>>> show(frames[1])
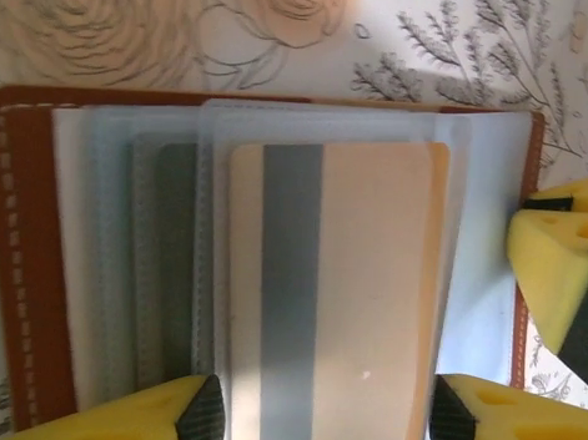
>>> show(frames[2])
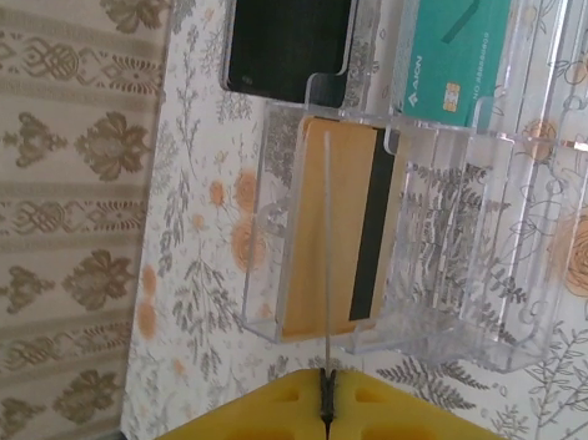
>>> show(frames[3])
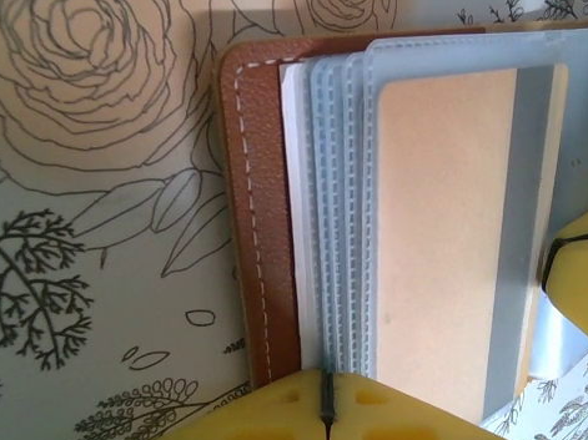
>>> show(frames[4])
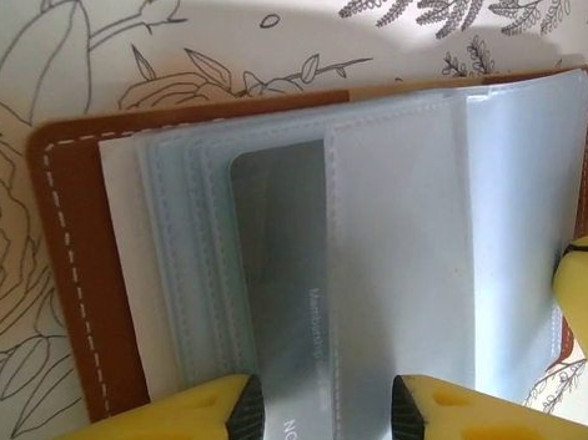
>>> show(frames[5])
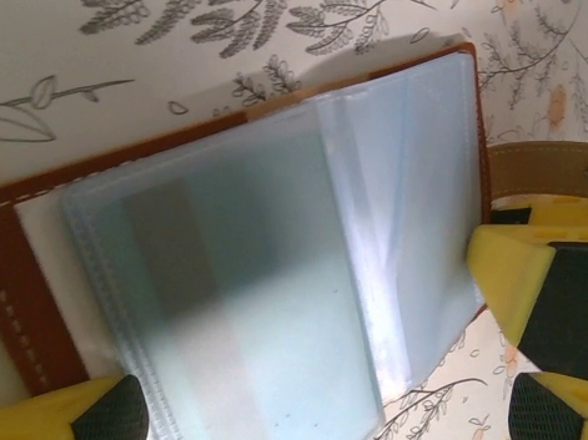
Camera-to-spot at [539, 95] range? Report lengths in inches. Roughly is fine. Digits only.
8
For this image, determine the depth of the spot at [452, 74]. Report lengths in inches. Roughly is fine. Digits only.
6
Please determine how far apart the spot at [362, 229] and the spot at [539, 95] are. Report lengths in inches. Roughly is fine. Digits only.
5
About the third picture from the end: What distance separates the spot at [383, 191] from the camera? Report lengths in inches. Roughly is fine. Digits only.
3
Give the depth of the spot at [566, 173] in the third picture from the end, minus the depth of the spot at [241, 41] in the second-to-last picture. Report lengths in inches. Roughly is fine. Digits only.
1
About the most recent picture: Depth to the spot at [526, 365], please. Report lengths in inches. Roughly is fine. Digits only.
9
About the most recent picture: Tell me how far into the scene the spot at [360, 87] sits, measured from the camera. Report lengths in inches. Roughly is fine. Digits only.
5
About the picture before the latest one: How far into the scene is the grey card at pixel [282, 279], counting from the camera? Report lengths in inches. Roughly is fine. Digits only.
4
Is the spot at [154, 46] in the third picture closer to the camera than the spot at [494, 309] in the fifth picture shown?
yes
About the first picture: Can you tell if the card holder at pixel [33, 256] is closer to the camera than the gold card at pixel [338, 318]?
yes
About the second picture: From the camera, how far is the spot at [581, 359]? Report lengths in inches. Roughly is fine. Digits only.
8
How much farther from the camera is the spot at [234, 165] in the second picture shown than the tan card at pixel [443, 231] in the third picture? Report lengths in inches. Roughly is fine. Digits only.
11
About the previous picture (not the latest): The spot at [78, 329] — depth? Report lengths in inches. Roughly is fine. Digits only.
3
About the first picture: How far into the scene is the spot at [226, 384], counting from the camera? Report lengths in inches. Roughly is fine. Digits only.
4
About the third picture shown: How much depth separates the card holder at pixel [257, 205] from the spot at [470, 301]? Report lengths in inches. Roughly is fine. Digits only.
1
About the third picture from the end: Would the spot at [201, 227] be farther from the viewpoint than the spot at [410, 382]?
no
